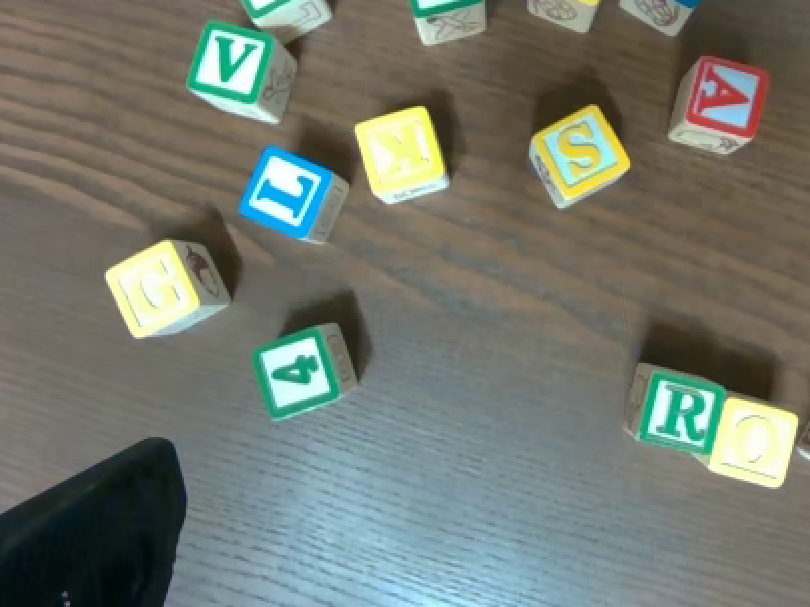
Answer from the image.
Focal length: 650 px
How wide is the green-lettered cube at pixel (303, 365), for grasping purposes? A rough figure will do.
around 0.04 metres
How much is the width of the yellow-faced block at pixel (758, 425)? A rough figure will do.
around 0.03 metres
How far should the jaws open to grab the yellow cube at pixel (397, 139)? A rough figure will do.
around 0.03 metres
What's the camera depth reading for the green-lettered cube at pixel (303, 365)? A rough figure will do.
around 0.25 metres
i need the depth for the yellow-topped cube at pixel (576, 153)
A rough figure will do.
around 0.26 metres
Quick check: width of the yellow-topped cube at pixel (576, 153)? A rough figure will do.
around 0.03 metres
